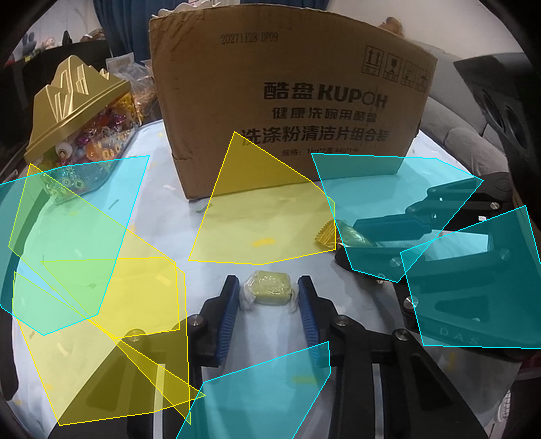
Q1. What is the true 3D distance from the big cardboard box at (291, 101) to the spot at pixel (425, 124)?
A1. ~946 mm

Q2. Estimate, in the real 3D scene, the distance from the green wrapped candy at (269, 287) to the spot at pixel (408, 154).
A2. ~286 mm

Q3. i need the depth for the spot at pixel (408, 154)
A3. ~246 mm

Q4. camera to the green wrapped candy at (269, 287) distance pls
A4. ~115 mm

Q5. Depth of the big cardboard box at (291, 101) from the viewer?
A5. ~121 mm

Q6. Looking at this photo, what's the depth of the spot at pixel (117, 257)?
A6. ~135 mm

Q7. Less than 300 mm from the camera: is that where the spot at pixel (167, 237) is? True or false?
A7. true

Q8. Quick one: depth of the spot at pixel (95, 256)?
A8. ~134 mm

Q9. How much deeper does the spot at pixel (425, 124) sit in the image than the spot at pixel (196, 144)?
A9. ~512 mm

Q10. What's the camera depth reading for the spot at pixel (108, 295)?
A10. ~114 mm

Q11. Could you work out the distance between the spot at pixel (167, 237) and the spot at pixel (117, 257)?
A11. ~49 mm

